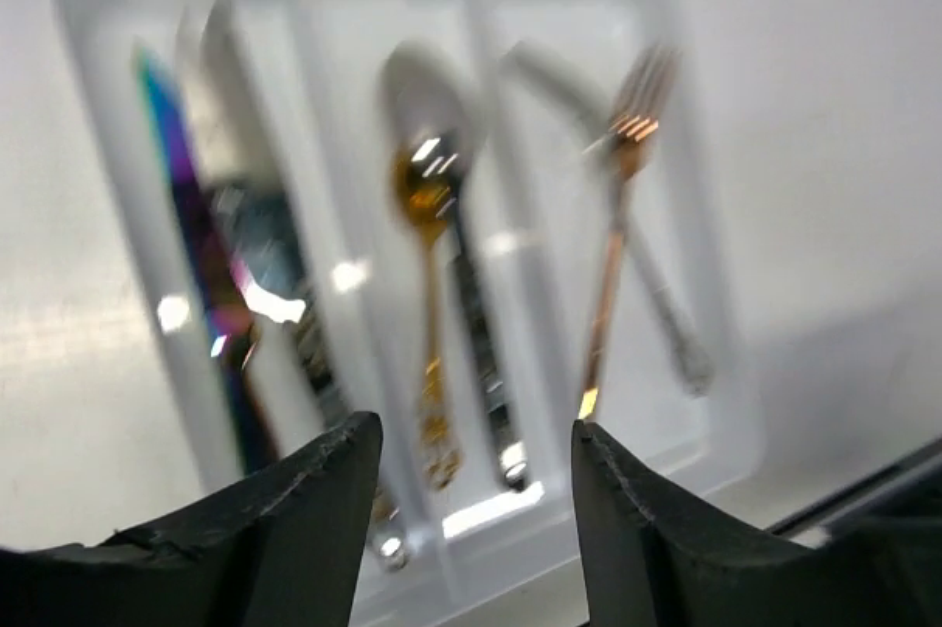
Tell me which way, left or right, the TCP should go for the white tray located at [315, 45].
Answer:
Left
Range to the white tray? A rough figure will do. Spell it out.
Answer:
Twenty-six centimetres
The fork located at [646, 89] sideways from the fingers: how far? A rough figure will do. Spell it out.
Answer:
Right: eight centimetres
